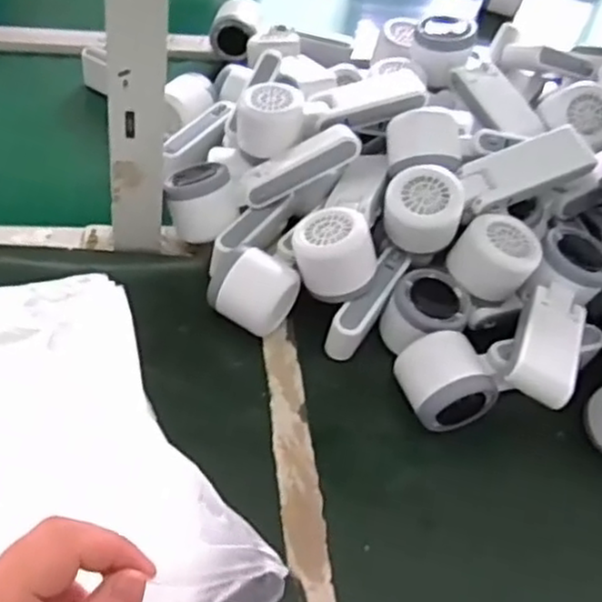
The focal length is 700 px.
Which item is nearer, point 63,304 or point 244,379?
point 63,304

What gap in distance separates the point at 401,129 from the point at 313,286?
0.529 feet

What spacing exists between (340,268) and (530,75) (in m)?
0.37

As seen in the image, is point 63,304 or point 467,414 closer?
point 63,304

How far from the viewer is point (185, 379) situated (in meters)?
0.53

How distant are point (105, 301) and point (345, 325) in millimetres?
180

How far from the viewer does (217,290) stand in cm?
53.6

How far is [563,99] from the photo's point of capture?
25.31 inches

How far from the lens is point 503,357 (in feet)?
1.77

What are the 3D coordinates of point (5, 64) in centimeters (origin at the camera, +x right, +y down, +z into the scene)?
(-72.9, -58.7, 163.2)

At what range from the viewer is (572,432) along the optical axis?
0.58m

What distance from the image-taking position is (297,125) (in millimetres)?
602

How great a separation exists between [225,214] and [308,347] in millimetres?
131

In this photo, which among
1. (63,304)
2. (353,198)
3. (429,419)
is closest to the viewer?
(63,304)

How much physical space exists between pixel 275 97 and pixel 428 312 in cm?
22.1

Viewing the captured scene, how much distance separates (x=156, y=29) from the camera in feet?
1.44

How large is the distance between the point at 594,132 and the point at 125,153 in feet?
1.36

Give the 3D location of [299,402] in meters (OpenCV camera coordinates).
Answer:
(-0.003, 0.075, 0.533)

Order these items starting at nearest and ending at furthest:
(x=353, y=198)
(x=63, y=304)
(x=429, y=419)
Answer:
(x=63, y=304)
(x=429, y=419)
(x=353, y=198)

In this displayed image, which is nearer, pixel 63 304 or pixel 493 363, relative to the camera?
pixel 63 304

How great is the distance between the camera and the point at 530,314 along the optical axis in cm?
53.9

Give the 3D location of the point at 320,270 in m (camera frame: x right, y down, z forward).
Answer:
(0.013, -0.024, 0.538)

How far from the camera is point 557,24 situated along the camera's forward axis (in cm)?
148.6
